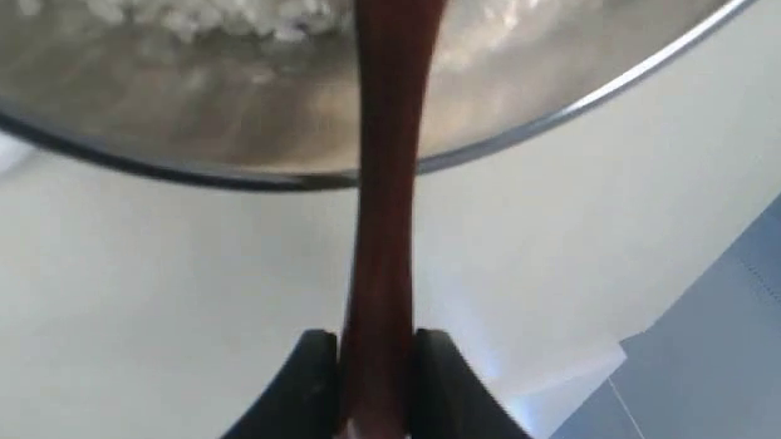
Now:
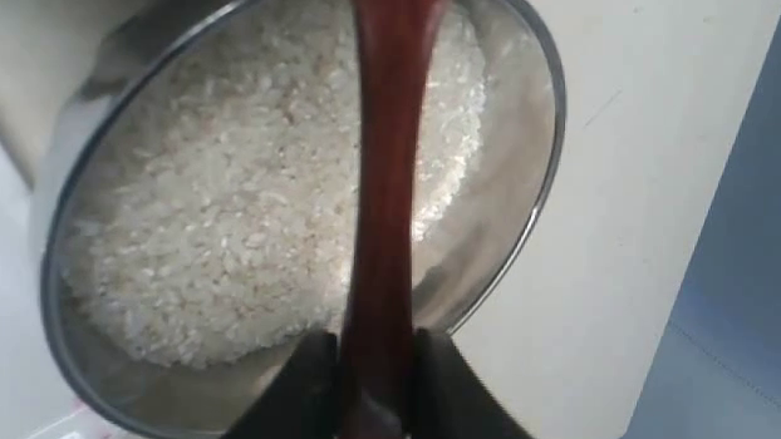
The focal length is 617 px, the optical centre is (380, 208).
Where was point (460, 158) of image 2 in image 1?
out of view
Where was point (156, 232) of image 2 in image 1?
out of view
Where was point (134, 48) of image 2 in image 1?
out of view
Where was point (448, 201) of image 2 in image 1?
out of view
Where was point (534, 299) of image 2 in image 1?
[644, 137]
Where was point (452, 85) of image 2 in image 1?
out of view
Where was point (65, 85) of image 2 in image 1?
out of view
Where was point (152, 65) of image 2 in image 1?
out of view
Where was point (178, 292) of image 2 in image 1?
out of view
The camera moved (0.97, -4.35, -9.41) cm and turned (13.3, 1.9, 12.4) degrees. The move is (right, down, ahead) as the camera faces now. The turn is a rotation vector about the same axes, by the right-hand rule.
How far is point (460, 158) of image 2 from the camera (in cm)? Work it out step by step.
In image 1: out of view, so can't triangulate
Estimated depth ≈ 19.1 cm
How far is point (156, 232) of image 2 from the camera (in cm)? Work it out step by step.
In image 1: out of view, so can't triangulate
Estimated depth ≈ 14.8 cm
